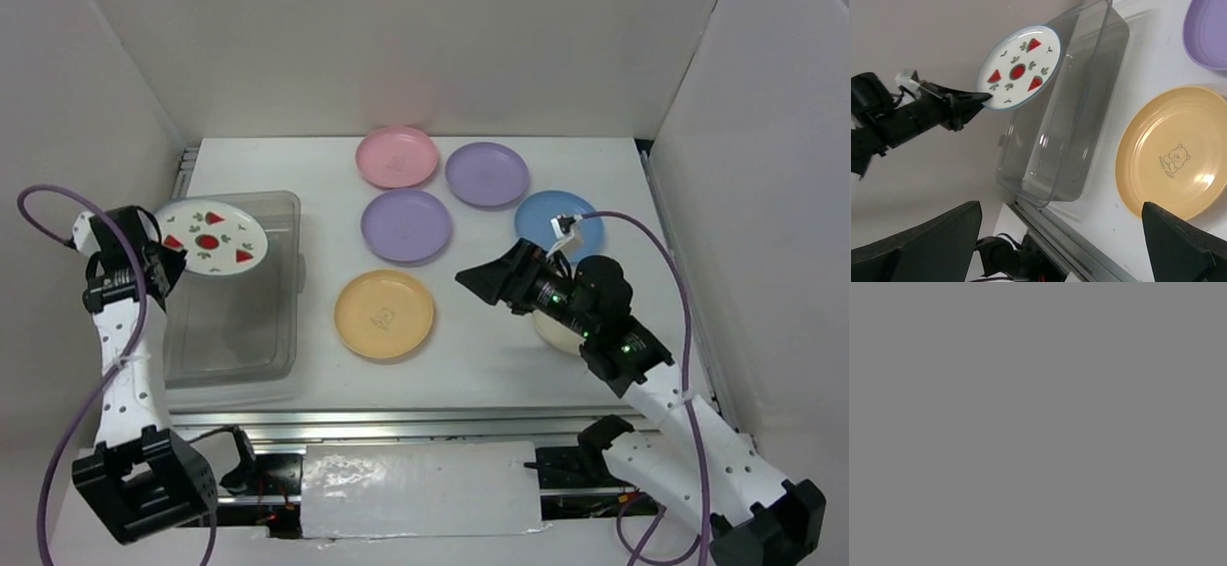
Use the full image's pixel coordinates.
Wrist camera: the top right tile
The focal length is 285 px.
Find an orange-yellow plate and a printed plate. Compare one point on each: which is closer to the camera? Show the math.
Orange-yellow plate: at (1177, 152), depth: about 40.4 cm
Printed plate: at (1018, 67), depth: about 56.9 cm
Comparison: 40.4 < 56.9
Closer: orange-yellow plate
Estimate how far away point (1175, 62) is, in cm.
45.0
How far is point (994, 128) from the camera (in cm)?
79.9
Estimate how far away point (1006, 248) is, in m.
0.55
